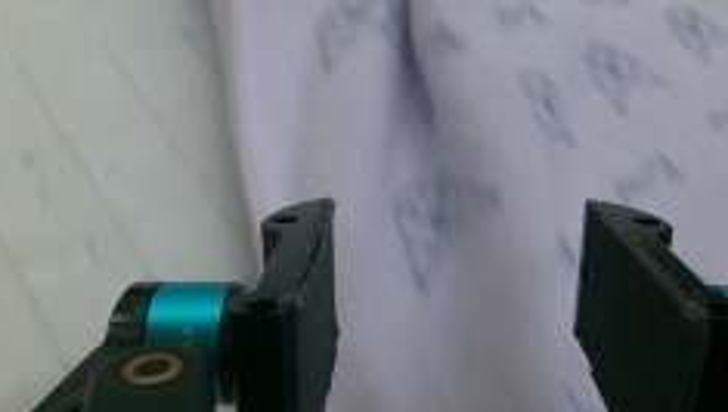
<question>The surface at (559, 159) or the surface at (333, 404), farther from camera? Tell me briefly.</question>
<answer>That's the surface at (559, 159).</answer>
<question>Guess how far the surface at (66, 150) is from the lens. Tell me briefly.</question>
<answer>Approximately 14.3 centimeters.</answer>
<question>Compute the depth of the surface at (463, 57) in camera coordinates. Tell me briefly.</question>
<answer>Depth: 18.5 centimeters.</answer>
